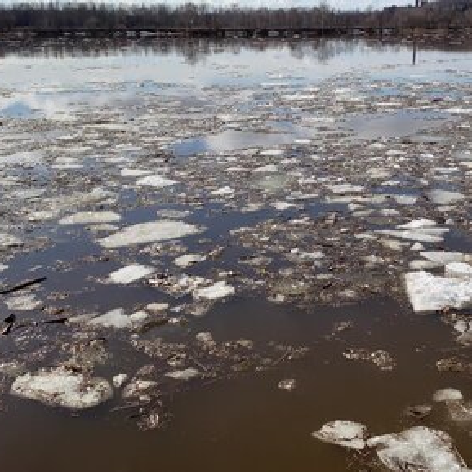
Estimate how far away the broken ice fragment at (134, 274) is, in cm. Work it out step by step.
Endpoints: (109, 281), (151, 266)
Actual size ≈ 28.1 cm
Size in pixels = √((151 − 109)² + (281 − 266)²) = 45 px
Focal length ≈ 600 px
Distance from the camera = focal length × actual size ÷ size in pixels = 600 × 28.1 ÷ 45 = 374.7 cm
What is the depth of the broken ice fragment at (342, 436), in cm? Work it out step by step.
Endpoints: (313, 431), (366, 445)
Actual size ≈ 21.0 cm
Size in pixels = √((366 − 313)² + (445 − 431)²) = 55 px
Distance from the camera = focal length × actual size ÷ size in pixels = 600 × 21.0 ÷ 55 = 229.1 cm
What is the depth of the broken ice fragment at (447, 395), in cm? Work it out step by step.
Endpoints: (432, 398), (462, 393)
Actual size ≈ 12.8 cm
Size in pixels = √((462 − 432)² + (398 − 393)²) = 30 px
Distance from the camera = focal length × actual size ÷ size in pixels = 600 × 12.8 ÷ 30 = 256.0 cm
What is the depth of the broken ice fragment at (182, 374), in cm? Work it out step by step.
Endpoints: (165, 375), (197, 370)
Actual size ≈ 15.0 cm
Size in pixels = √((197 − 165)² + (375 − 370)²) = 32 px
Distance from the camera = focal length × actual size ÷ size in pixels = 600 × 15.0 ÷ 32 = 281.2 cm
